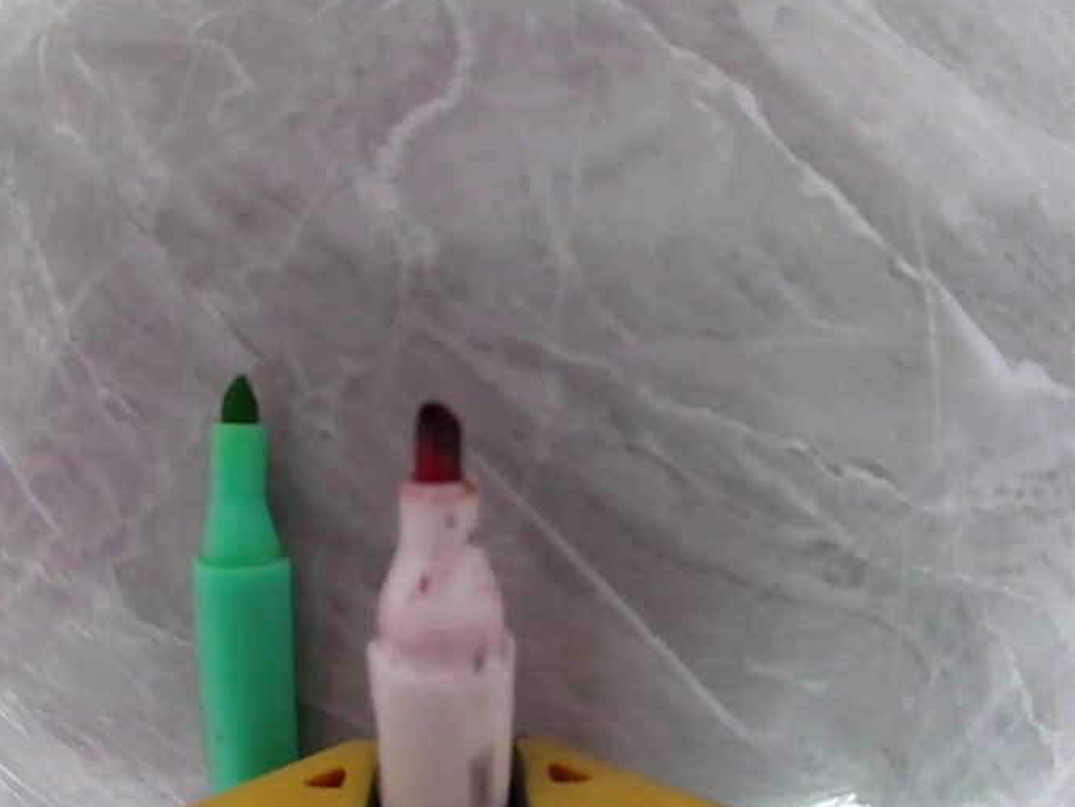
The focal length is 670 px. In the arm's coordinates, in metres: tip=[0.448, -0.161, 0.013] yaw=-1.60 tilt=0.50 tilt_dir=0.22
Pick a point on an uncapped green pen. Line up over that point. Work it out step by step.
Uncapped green pen: at (244, 634)
Spot straight below the gripper: (468, 764)
Error right in the image ≈ -0.032 m
Error up in the image ≈ 0.021 m
Image right, in the arm's axes = (cos(yaw), sin(yaw)) = (cos(-1.60), sin(-1.60)) = (-0.029, -1.000)
Image up, in the arm's axes = (-sin(yaw), cos(yaw)) = (1.000, -0.029)
Move = error right * image right + error up * image up = -0.032 * (-0.029, -1.000) + 0.021 * (1.000, -0.029) = (0.022, 0.031) m
New position = tip + move = (0.448, -0.161) + (0.022, 0.031) = (0.470, -0.130) m
Distance to move = sqrt(0.022^2 + 0.031^2) = 0.038 m
Lined up already (within 0.02 m)? 0.038 >= 0.02, so no
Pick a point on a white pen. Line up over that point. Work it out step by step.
White pen: at (441, 682)
Spot straight below the gripper: (468, 764)
Error right in the image ≈ -0.001 m
Error up in the image ≈ 0.024 m
Image right, in the arm's axes = (cos(yaw), sin(yaw)) = (cos(-1.60), sin(-1.60)) = (-0.029, -1.000)
Image up, in the arm's axes = (-sin(yaw), cos(yaw)) = (1.000, -0.029)
Move = error right * image right + error up * image up = -0.001 * (-0.029, -1.000) + 0.024 * (1.000, -0.029) = (0.024, 0.000) m
New position = tip + move = (0.448, -0.161) + (0.024, 0.000) = (0.472, -0.161) m
Distance to move = sqrt(0.024^2 + 0.000^2) = 0.024 m
Lined up already (within 0.02 m)? 0.024 >= 0.02, so no
